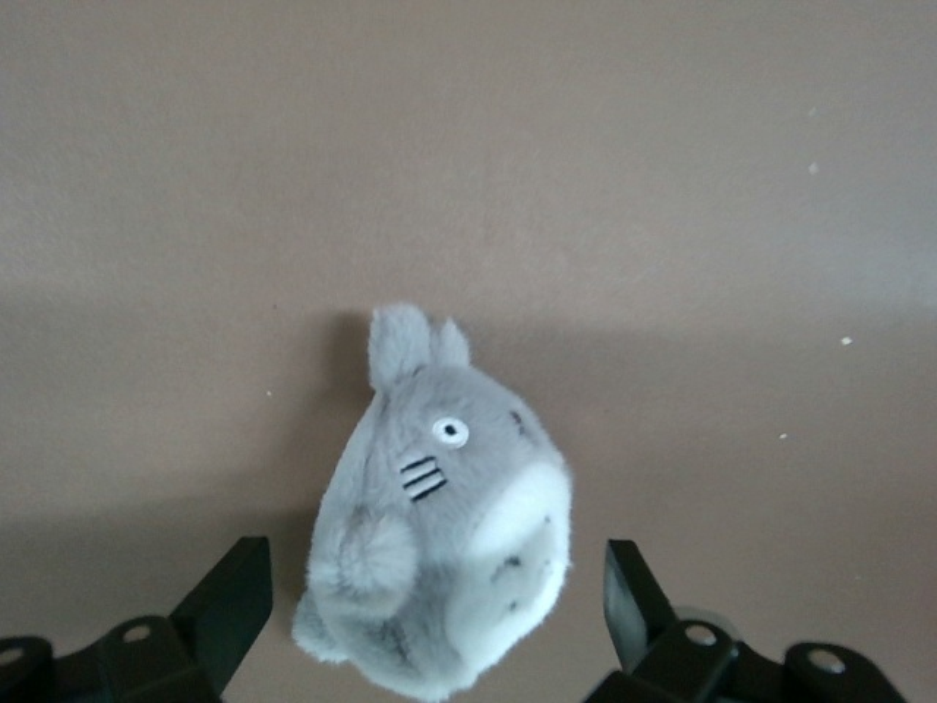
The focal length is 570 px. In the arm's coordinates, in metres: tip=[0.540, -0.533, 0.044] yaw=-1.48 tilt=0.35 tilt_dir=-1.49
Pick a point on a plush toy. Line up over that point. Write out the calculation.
Plush toy: at (441, 552)
Going straight down, the gripper lands at: (437, 572)
Gap right in the image ≈ -0.006 m
Gap up in the image ≈ 0.018 m
Image right, in the arm's axes = (cos(yaw), sin(yaw)) = (cos(-1.48), sin(-1.48)) = (0.091, -0.996)
Image up, in the arm's axes = (-sin(yaw), cos(yaw)) = (0.996, 0.091)
Move = gap right × image right + gap up × image up = -0.006 × (0.091, -0.996) + 0.018 × (0.996, 0.091) = (0.017, 0.008) m
Target = tip + move = (0.540, -0.533) + (0.017, 0.008) = (0.557, -0.525) m
Distance to move = √(0.017² + 0.008²) = 0.019 m
Lined up before the move (within 0.02 m)? 0.019 < 0.02, so yes
